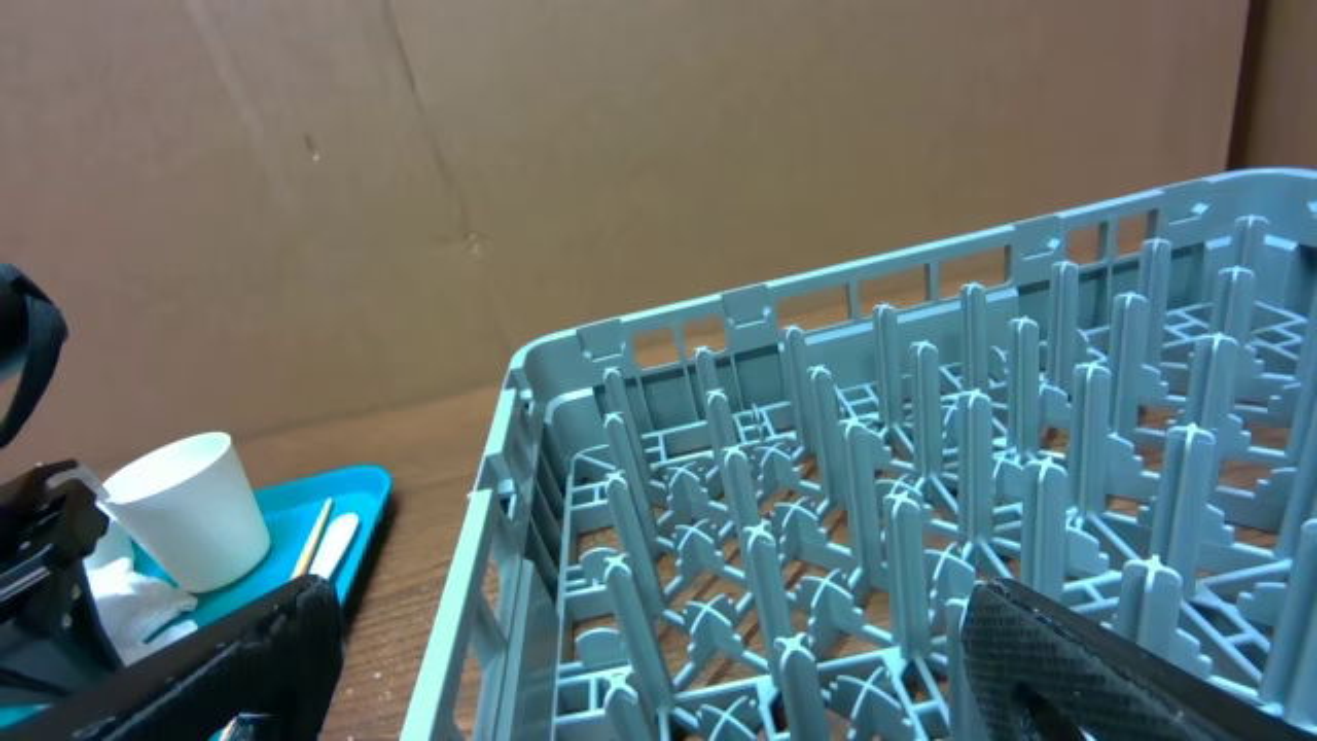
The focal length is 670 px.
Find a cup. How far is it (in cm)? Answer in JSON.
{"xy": [180, 501], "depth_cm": 39.2}
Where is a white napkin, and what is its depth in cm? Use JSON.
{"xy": [138, 600], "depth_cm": 40.6}
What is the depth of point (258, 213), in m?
0.571
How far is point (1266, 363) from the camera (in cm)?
36.6
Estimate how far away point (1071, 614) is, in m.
0.077
